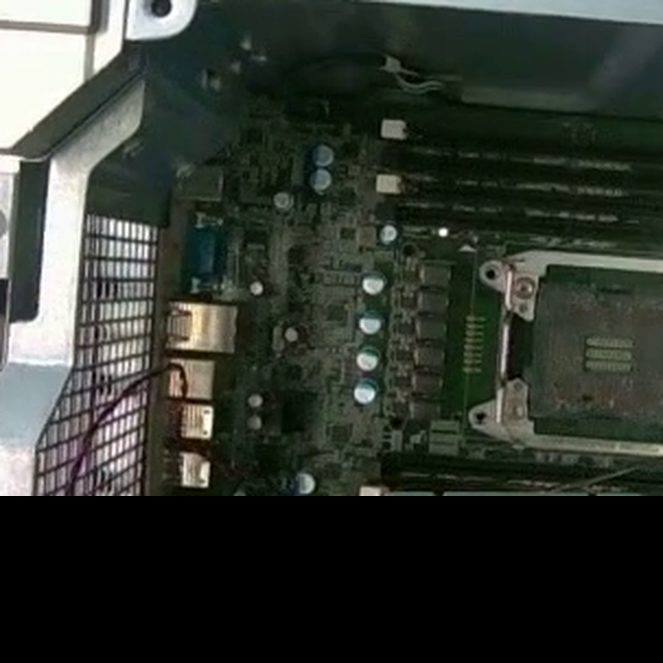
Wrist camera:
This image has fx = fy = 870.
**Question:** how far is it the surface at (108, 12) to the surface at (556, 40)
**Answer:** 4.2 in

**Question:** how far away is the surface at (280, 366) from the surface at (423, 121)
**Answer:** 4.3 in

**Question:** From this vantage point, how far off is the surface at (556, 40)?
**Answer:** 8.7 in

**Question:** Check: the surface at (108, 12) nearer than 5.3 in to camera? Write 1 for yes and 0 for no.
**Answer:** 0

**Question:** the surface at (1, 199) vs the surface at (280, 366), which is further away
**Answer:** the surface at (280, 366)

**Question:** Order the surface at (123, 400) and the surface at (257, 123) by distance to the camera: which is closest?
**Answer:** the surface at (123, 400)

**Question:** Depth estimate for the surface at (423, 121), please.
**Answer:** 13.1 in

